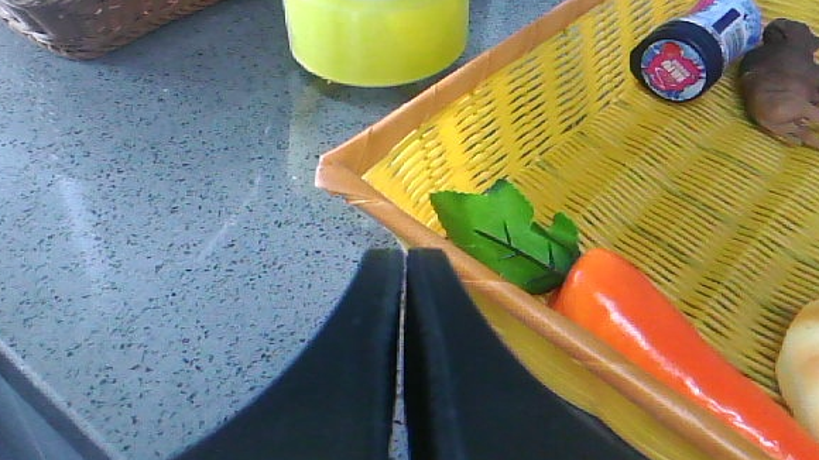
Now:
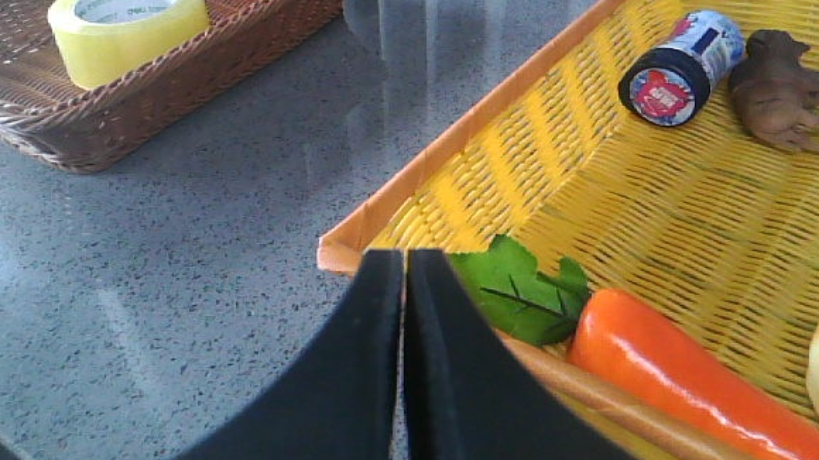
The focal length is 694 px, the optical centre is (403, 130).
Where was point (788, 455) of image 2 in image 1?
[755, 432]
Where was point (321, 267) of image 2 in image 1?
[318, 185]
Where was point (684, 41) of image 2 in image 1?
[705, 18]
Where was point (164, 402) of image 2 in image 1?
[136, 298]
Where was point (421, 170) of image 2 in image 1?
[429, 105]
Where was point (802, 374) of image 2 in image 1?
[773, 359]
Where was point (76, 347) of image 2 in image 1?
[51, 232]
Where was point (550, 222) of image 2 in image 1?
[543, 177]
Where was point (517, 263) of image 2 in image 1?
[513, 210]
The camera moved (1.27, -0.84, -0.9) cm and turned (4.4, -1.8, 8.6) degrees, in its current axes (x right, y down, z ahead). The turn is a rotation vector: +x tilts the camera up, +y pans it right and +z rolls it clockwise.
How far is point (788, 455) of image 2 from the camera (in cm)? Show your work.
Match in image 1: (755, 432)
Lens distortion: small
Corrected for the turn = (755, 432) rotated by (-4.4, 1.8, -8.6) degrees = (844, 442)
Shift in x = 844 − 788 = 56 px
Pixels from centre = 844 − 403 = 441 px
Depth = (focal length × move right − pixels from centre × move ahead) / shift = (694 × 1.27 − 441 × (-0.9)) / 56 = (881.38 − (-396.9)) / 56 = 1278.28 / 56 = 22.8 cm
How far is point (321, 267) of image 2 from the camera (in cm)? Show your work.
Match in image 1: (318, 185)
Lens distortion: small
Corrected for the turn = (318, 185) rotated by (-4.4, 1.8, -8.6) degrees = (353, 249)
Shift in x = 353 − 321 = 32 px
Pixels from centre = 353 − 403 = -50 px
Depth = (focal length × move right − pixels from centre × move ahead) / shift = (694 × 1.27 − (-50) × (-0.9)) / 32 = (881.38 − 45) / 32 = 836.38 / 32 = 26.1 cm
